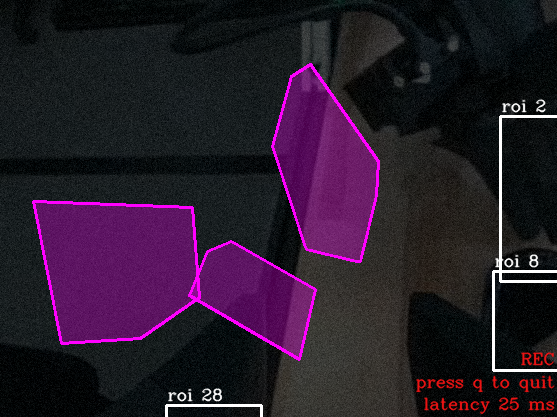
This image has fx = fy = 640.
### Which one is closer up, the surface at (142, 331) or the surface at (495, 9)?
surface at (495, 9)

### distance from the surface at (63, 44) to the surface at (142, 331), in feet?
4.1

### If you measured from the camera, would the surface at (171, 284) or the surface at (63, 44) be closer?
surface at (171, 284)

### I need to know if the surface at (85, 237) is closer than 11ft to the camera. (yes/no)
Yes

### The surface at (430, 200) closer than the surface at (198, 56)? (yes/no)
Yes

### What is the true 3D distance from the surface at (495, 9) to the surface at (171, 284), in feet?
3.9

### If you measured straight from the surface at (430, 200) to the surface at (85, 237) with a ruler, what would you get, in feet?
4.2

